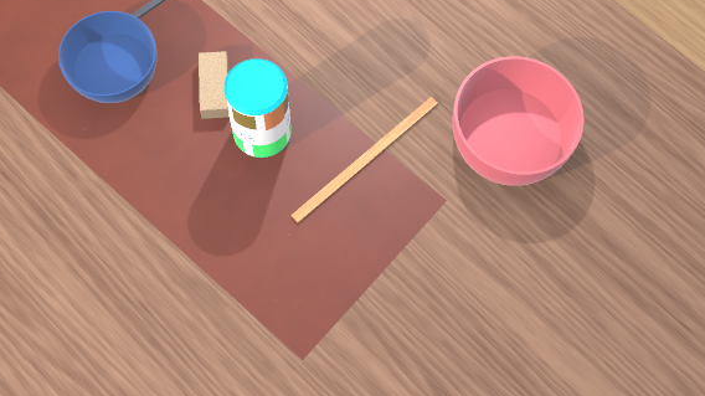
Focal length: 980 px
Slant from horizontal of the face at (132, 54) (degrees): 0°
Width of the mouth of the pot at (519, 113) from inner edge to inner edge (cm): 14 cm
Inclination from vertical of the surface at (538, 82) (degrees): 10°
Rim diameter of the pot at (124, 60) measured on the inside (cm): 11 cm
